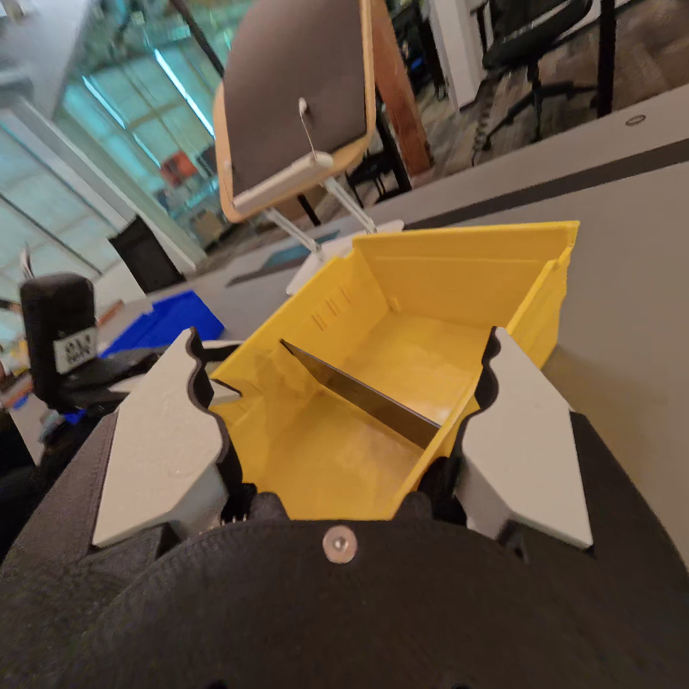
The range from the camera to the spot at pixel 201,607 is 4.2cm.
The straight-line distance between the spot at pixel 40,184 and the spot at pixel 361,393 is 605.3cm.
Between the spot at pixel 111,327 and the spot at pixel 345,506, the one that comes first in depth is the spot at pixel 345,506.
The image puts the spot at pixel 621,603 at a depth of 4.6cm.
